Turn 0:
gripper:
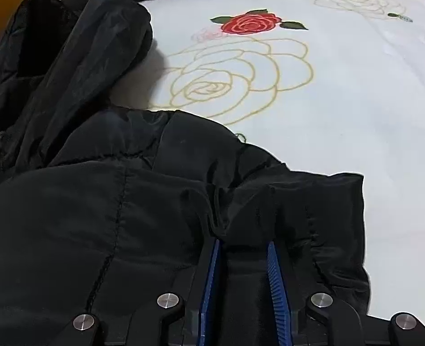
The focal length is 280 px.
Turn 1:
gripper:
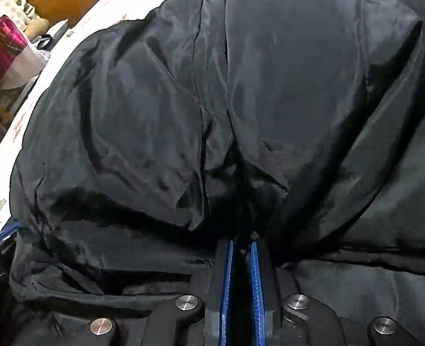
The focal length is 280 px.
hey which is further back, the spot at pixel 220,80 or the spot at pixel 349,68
the spot at pixel 220,80
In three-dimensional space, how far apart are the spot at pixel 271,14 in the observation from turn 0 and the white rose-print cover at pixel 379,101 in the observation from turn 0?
25.6 cm
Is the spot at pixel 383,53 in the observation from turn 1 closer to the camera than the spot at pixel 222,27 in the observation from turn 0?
yes
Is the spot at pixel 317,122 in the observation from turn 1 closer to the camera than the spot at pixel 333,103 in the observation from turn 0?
yes
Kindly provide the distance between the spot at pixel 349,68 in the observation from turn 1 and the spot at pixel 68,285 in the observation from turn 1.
19.1 cm
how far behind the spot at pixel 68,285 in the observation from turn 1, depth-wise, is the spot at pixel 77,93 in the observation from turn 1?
2.9 cm
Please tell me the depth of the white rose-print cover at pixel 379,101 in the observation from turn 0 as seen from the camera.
20.5 cm
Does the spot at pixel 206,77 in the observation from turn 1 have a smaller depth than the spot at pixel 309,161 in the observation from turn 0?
yes
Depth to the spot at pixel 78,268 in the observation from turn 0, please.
12.2 cm
